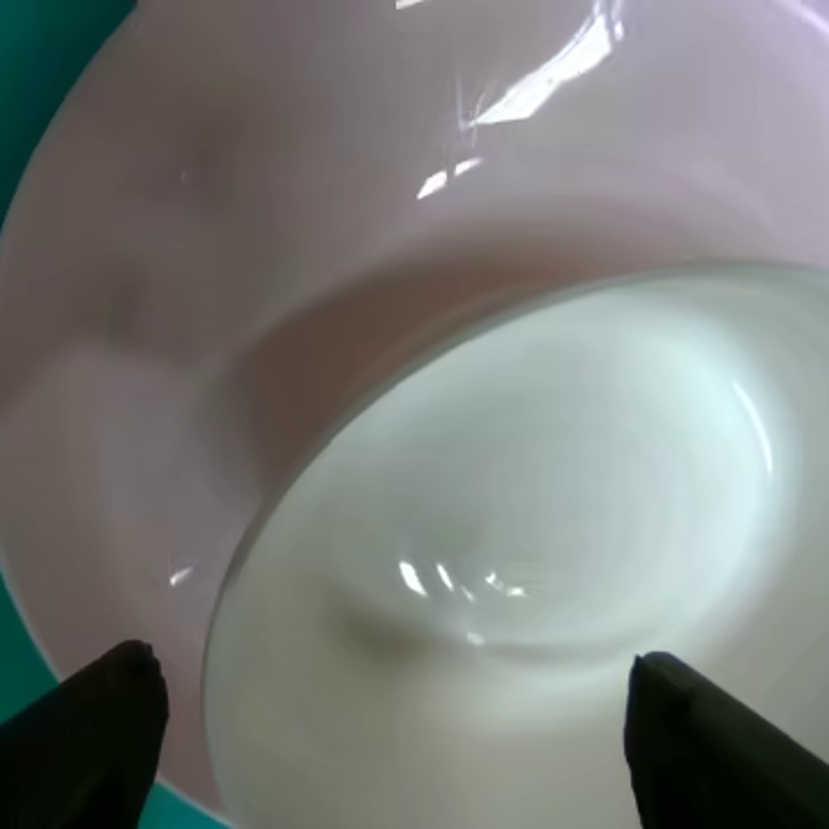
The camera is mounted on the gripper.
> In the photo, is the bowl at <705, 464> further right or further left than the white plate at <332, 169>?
right
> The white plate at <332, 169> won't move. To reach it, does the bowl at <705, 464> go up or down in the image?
up
